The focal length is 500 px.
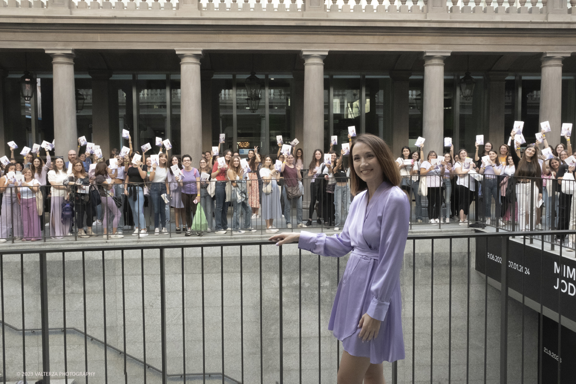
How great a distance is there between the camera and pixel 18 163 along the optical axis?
41.8ft

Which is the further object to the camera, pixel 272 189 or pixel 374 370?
pixel 272 189

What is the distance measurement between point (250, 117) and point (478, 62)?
9.60m

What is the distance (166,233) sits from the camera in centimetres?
1184

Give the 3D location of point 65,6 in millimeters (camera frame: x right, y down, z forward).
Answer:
(-6773, -5662, 15141)

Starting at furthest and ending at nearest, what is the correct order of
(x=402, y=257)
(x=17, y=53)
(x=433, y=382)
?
(x=17, y=53) → (x=433, y=382) → (x=402, y=257)

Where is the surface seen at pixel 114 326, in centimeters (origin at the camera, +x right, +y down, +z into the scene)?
(-400, 309, 1144)

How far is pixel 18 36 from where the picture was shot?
49.8 feet

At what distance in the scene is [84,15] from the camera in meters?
15.2

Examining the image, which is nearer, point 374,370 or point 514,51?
point 374,370

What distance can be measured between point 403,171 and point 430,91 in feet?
14.7

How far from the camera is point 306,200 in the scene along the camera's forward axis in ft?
39.9

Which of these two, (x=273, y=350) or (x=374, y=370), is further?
(x=273, y=350)

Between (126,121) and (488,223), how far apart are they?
47.6ft

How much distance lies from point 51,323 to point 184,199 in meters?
4.11

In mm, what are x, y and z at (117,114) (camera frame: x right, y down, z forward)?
(-6901, -3144, 20172)

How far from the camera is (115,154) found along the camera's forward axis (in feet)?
49.5

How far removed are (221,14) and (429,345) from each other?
11.3 m

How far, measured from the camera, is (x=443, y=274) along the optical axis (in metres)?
11.8

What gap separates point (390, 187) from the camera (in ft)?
10.1

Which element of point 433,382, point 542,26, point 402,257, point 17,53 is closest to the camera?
point 402,257

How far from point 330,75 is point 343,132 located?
244 cm

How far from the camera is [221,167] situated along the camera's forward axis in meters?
12.1
